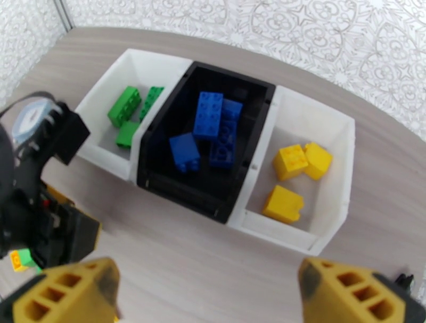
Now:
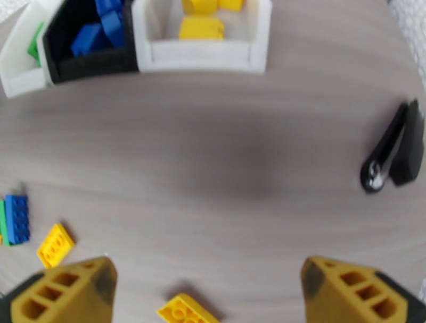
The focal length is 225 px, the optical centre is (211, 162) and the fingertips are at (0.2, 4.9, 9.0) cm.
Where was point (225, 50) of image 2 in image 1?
[297, 236]
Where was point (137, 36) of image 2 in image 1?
[238, 202]
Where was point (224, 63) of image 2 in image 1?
[292, 245]
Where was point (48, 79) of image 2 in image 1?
[132, 178]
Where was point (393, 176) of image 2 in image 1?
out of view
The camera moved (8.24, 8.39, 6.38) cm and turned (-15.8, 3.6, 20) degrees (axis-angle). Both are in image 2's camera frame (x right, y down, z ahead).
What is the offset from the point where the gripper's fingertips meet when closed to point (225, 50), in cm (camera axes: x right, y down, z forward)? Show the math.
Same point in image 1: (297, 236)
Lens distortion: too large to triangulate
Depth by eye: about 18.0 cm
Right of the camera: about 1.2 cm
Down from the camera: about -10.0 cm
From the fingertips = (right, down, depth) - fingertips = (1.2, -10.0, 18.0) - (0.2, 4.9, 9.0) = (1.0, -14.9, 9.0) cm
Is that point where the fingertips would close? no
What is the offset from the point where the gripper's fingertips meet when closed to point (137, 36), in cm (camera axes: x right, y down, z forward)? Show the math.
Same point in image 1: (238, 202)
Lens distortion: too large to triangulate
Depth by eye: about 16.9 cm
Right of the camera: about -6.8 cm
Down from the camera: about -11.5 cm
From the fingertips = (right, down, depth) - fingertips = (-6.8, -11.5, 16.9) - (0.2, 4.9, 9.0) = (-7.0, -16.4, 7.9) cm
Is that point where the fingertips would close? no
